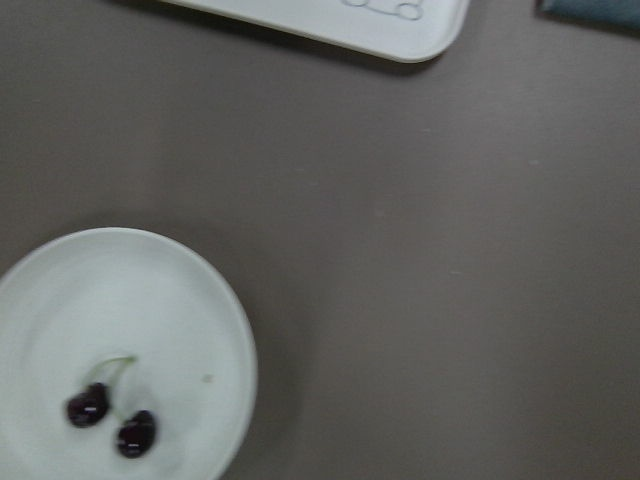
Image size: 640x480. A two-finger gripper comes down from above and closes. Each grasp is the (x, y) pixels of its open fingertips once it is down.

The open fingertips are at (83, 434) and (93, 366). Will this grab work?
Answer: Yes

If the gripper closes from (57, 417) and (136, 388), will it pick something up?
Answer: Yes

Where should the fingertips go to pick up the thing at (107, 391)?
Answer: [[84, 371], [110, 434]]

